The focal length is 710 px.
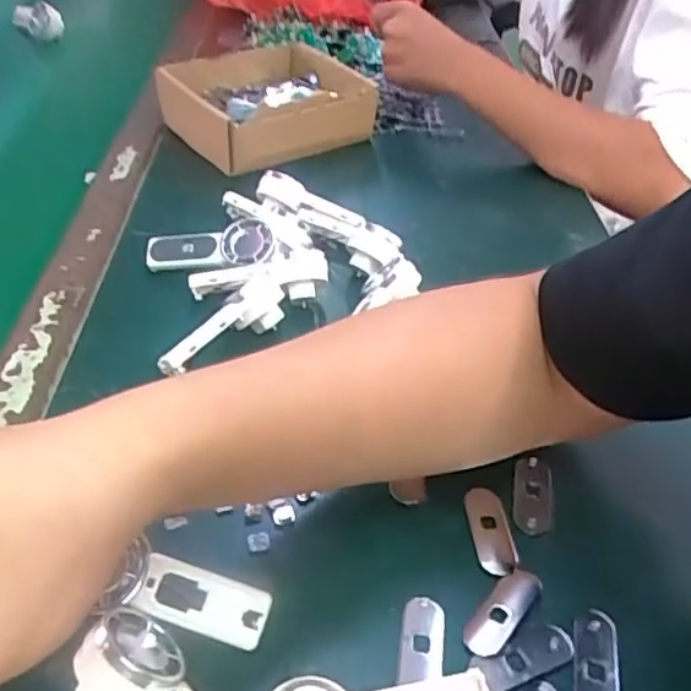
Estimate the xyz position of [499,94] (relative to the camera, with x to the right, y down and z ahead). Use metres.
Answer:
(0.161, -0.263, 0.744)

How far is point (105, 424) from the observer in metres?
0.24

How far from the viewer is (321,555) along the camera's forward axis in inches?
13.70

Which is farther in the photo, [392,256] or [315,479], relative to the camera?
[392,256]

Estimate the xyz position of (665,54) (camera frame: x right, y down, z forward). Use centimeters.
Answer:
(28.7, -26.0, 63.4)

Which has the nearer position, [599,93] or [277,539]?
[277,539]

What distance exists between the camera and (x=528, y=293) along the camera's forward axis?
13.67 inches

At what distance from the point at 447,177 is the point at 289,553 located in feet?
1.49

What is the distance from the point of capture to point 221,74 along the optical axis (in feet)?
2.23

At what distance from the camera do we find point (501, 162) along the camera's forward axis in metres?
0.72

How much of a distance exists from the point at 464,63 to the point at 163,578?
1.895ft

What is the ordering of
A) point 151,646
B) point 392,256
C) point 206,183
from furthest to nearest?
point 206,183
point 392,256
point 151,646

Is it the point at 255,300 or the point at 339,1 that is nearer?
the point at 255,300

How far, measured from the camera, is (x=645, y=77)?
651 millimetres

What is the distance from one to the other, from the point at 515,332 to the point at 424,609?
13.5 centimetres

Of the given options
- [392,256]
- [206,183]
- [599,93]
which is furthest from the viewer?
[599,93]

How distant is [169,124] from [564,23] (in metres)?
0.44

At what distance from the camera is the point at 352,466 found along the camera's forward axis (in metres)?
0.31

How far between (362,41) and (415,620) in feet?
2.15

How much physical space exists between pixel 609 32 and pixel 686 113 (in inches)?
6.71

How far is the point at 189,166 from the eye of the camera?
631 millimetres

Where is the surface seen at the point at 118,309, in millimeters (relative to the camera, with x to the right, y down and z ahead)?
(-152, -24, 473)

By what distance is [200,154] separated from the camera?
0.64 meters
